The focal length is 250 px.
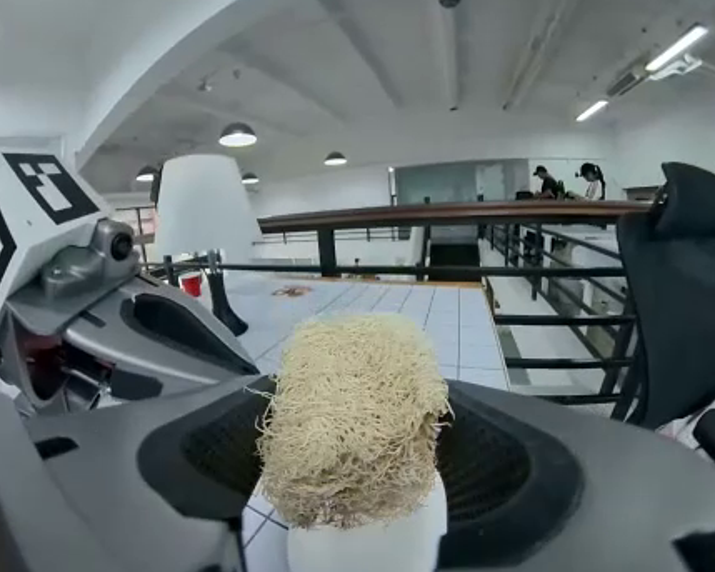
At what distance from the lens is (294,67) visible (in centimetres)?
233.4

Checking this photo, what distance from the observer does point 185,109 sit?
103.48 inches

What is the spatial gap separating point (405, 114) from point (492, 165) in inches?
66.62

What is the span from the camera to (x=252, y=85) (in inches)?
100.13

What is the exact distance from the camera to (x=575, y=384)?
871mm

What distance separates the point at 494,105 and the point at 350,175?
8.910ft

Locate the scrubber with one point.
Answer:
(349, 416)

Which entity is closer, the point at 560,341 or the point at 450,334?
the point at 450,334

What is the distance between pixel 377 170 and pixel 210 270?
165.40 inches

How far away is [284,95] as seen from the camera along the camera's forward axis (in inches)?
113.24

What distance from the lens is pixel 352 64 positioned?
2.375m

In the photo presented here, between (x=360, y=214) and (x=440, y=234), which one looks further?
(x=440, y=234)

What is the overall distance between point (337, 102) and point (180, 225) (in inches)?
155.78

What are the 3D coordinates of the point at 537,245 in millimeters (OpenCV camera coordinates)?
(1353, -274, 1627)

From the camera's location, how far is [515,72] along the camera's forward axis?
2.152m

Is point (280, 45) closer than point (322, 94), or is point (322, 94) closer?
point (280, 45)

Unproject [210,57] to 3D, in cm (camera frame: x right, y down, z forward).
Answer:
(-163.3, -244.0, 184.7)

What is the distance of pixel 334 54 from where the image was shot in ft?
7.111
